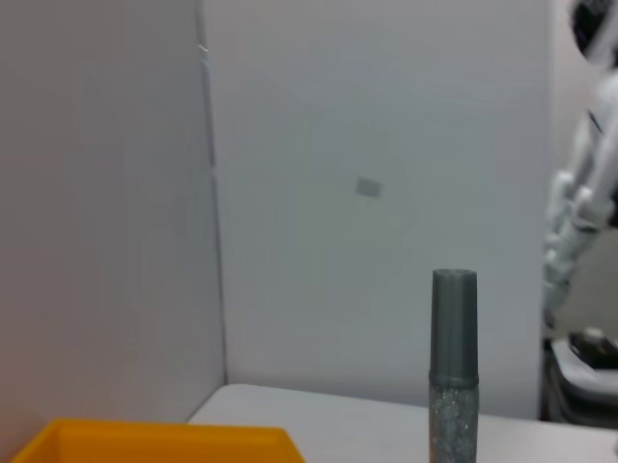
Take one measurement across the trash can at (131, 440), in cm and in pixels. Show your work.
True size: about 19.0 cm
Endpoints: (32, 440), (291, 440)
Apparent size = 291 - 32 = 259 px
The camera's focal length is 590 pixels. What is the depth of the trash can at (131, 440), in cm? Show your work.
Depth = focal length * true size / apparent size = 590 * 19.0 / 259 = 43.3 cm
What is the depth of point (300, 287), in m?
0.76
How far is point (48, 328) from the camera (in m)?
0.46
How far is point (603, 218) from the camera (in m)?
1.62
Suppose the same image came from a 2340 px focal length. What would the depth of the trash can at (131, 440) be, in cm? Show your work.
Depth = focal length * true size / apparent size = 2340 * 19.0 / 259 = 171.7 cm
